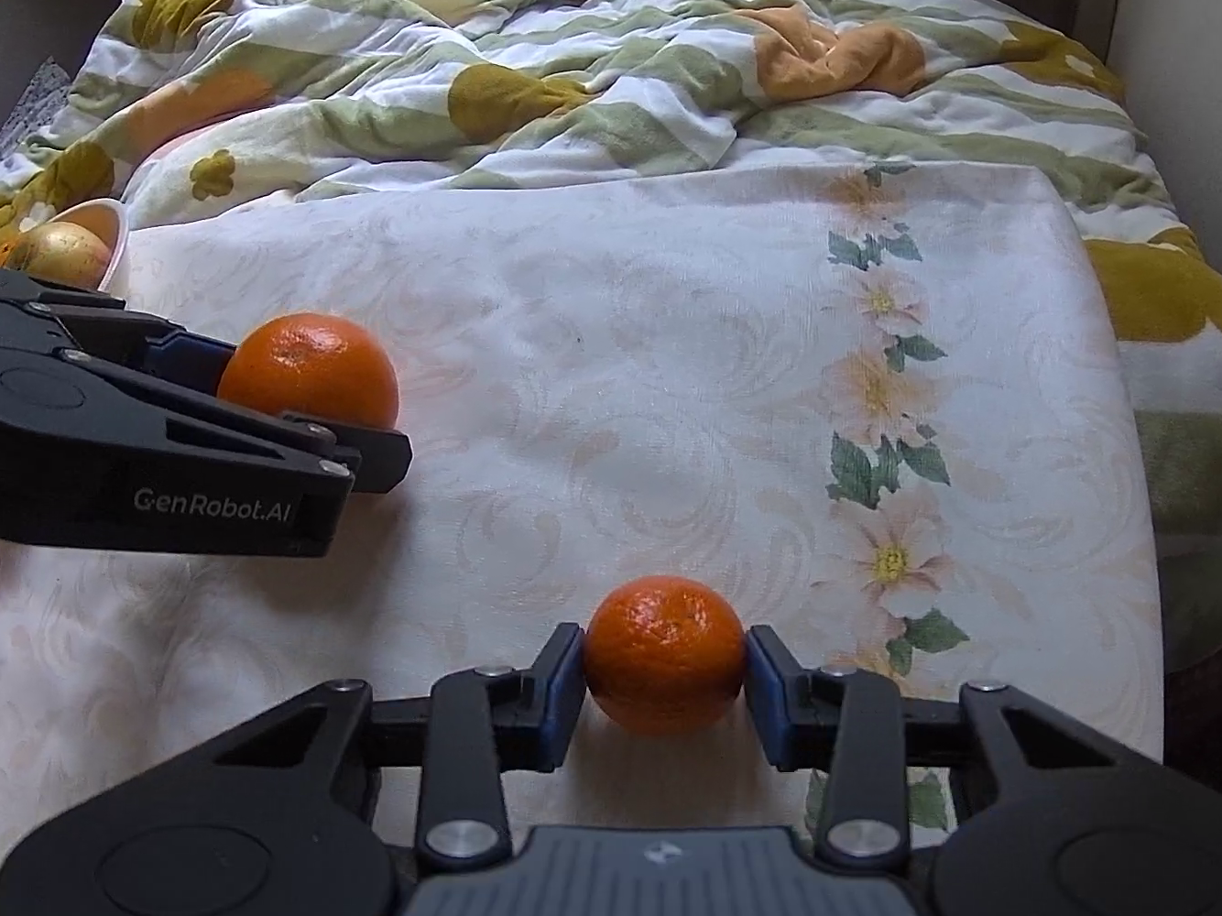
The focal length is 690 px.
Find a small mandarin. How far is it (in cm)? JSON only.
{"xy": [666, 651], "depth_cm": 12.4}
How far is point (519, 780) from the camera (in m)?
0.15
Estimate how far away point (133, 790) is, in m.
0.05
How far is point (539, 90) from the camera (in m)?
0.57
